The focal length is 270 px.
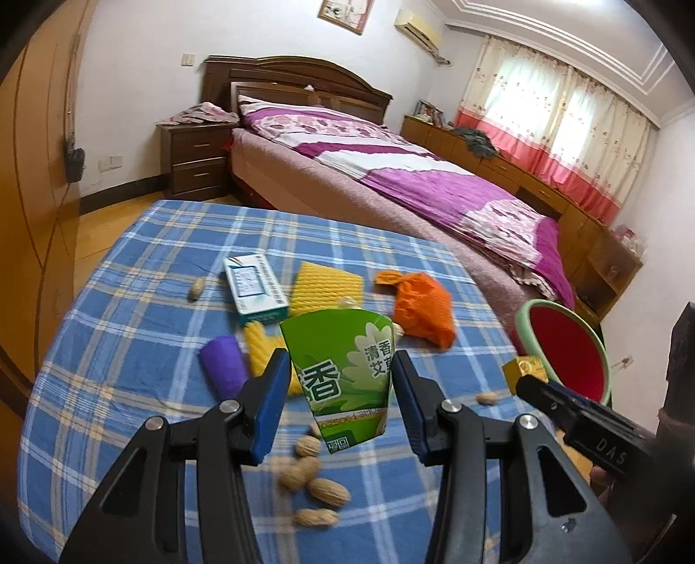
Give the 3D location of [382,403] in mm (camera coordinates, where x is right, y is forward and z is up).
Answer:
(17, 111, -52)

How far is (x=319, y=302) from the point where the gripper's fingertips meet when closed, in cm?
14.6

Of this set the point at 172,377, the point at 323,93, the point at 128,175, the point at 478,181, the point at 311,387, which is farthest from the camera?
the point at 323,93

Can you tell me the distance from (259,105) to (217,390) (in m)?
1.894

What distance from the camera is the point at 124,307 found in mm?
206

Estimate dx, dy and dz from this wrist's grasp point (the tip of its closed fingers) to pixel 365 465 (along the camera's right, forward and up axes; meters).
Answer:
(0.017, 0.040, -0.102)

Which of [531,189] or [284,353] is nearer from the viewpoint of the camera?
[284,353]

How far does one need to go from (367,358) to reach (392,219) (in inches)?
32.36

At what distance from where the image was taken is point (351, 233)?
438 millimetres

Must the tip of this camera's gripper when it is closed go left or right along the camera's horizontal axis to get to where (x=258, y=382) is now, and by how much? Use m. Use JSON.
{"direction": "left", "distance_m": 0.032}

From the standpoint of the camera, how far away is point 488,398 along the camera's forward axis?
237mm

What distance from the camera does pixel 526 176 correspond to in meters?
2.273

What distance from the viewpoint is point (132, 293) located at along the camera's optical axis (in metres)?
0.222

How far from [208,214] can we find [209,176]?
1.363 m

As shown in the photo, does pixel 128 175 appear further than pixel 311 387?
Yes

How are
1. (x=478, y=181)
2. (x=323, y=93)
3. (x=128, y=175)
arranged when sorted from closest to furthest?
(x=128, y=175), (x=478, y=181), (x=323, y=93)

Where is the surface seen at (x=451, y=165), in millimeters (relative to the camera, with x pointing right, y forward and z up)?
(901, 1957, 1024)

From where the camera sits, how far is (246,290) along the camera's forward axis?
25.2cm

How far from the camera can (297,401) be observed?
200mm

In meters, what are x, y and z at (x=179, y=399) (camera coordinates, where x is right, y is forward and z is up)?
(-0.130, 0.167, -0.089)

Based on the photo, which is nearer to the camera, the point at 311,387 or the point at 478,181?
the point at 311,387

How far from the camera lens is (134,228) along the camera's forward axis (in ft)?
0.959

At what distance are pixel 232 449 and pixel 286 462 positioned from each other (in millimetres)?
126

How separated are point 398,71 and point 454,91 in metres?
0.929

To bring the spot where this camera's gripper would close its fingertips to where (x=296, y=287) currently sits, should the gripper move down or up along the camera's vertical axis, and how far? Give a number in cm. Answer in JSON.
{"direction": "up", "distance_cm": 3.4}

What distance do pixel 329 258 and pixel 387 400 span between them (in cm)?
27.3

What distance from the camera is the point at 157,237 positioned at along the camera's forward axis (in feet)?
0.983
